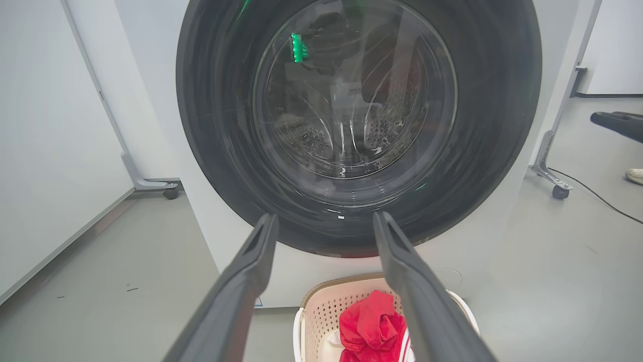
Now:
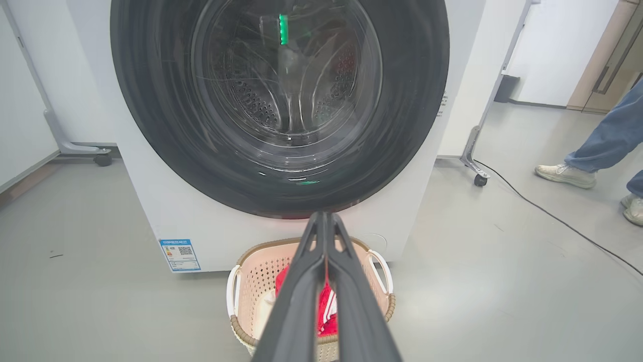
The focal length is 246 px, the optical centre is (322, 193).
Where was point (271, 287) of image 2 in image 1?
[334, 327]
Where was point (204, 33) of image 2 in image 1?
[262, 77]
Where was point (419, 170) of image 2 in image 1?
[500, 196]
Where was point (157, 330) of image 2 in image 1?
out of view
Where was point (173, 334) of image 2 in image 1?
out of view
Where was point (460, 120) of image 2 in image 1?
hidden
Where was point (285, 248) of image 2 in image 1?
[347, 286]
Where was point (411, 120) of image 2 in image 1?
[491, 144]
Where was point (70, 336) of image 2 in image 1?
out of view
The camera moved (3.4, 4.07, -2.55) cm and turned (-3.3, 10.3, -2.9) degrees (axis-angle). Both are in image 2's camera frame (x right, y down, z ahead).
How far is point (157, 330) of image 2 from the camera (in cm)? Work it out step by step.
In image 1: out of view, so can't triangulate
Depth by eye ≈ 43.9 cm
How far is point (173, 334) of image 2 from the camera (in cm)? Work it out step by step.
In image 1: out of view, so can't triangulate
Depth by eye ≈ 44.2 cm
